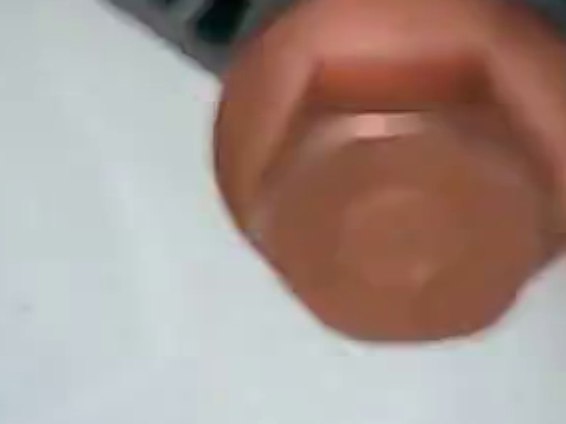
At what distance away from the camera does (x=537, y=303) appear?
0.921ft

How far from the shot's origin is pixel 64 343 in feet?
0.95

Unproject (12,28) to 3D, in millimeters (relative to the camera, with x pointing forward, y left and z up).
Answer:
(294, 88, 61)

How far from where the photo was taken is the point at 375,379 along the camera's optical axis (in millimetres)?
282

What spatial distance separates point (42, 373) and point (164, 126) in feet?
0.30

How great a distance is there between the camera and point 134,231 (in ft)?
0.95

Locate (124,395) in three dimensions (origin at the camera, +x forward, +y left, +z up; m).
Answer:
(0.287, 0.051, -0.059)

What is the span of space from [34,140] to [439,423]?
156 mm

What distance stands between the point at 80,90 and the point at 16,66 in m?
0.02

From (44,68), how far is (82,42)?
0.01 metres

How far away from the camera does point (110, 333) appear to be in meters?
0.29

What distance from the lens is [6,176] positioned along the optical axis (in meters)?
0.29

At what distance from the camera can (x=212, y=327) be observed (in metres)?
0.29

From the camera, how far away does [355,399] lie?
0.926 ft

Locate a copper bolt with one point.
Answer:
(401, 156)
